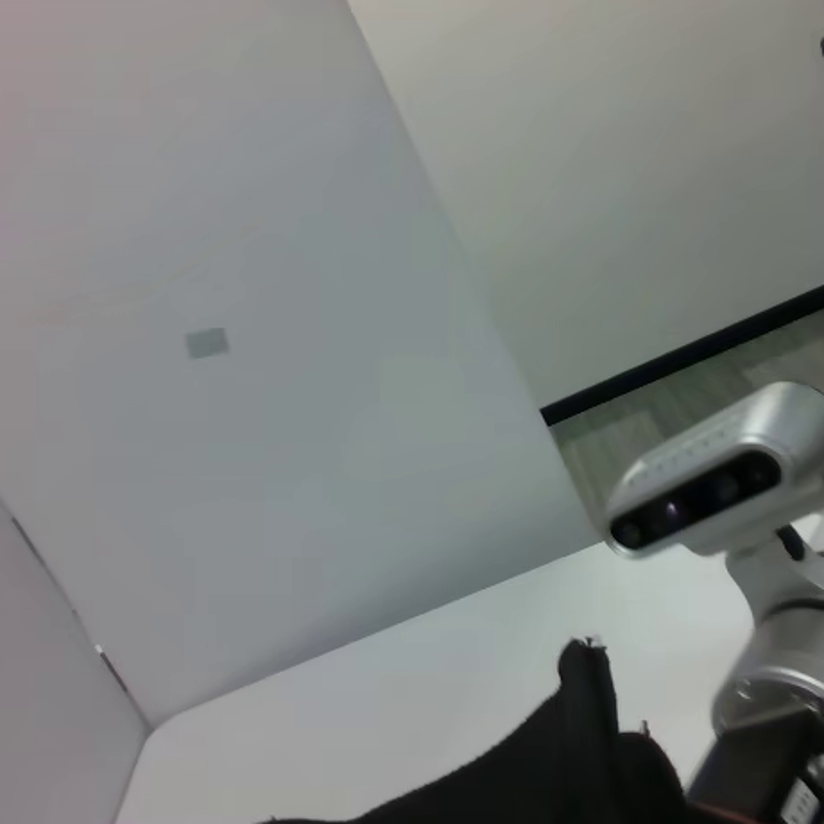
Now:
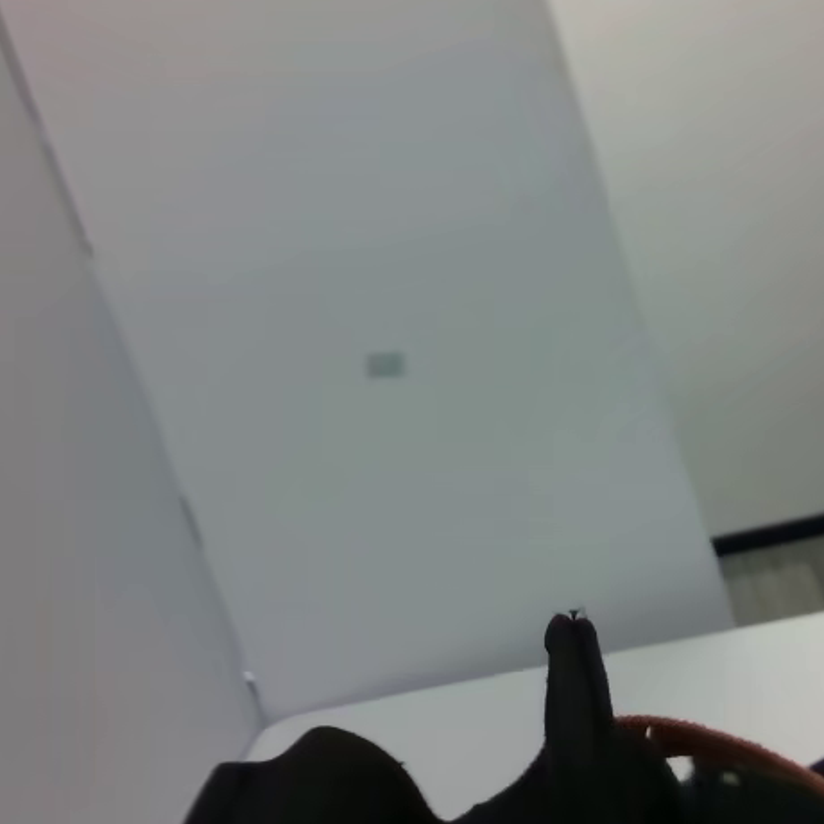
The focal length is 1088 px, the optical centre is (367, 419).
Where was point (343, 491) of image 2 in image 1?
[183, 479]
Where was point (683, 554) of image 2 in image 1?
[534, 476]
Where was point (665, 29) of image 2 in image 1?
out of view
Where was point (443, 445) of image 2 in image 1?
[278, 413]
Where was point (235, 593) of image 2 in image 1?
[90, 604]
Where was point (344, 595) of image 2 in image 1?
[206, 582]
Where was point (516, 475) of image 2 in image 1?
[358, 430]
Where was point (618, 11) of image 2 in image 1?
out of view
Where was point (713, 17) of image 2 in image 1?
out of view
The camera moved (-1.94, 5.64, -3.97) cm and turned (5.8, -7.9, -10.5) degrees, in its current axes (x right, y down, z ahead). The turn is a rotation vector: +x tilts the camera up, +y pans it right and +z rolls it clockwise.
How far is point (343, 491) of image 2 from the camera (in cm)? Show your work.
Same point in image 1: (183, 479)
Lens distortion: small
Corrected for the turn = (183, 479) rotated by (-5.8, 7.9, 10.5) degrees = (315, 567)
Parallax in y = 567 − 491 = 76 px
Pixels from centre = 567 − 419 = 148 px
Depth = (focal length × move down − pixels from centre × move ahead) ÷ parallax = (1088 × 5.64 − 148 × (-3.97)) ÷ 76 = (6136.32 − (-587.56)) ÷ 76 = 6723.88 ÷ 76 = 88.5 cm
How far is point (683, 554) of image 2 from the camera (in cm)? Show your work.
Same point in image 1: (534, 476)
Lens distortion: small
Corrected for the turn = (534, 476) rotated by (-5.8, 7.9, 10.5) degrees = (670, 636)
Parallax in y = 636 − 554 = 82 px
Pixels from centre = 636 − 419 = 217 px
Depth = (focal length × move down − pixels from centre × move ahead) ÷ parallax = (1088 × 5.64 − 217 × (-3.97)) ÷ 82 = (6136.32 − (-861.49)) ÷ 82 = 6997.81 ÷ 82 = 85.3 cm
